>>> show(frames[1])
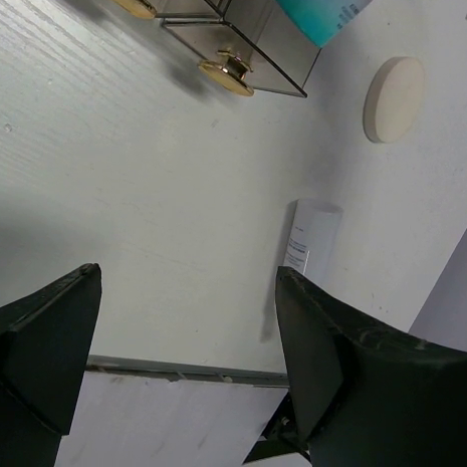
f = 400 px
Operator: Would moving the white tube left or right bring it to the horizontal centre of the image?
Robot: Left
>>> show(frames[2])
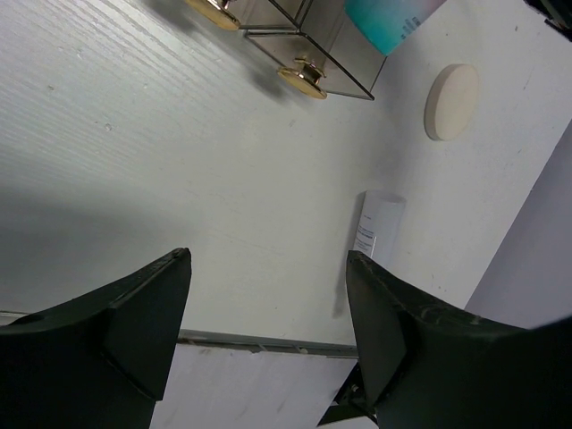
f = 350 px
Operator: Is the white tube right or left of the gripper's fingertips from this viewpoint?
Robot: Right
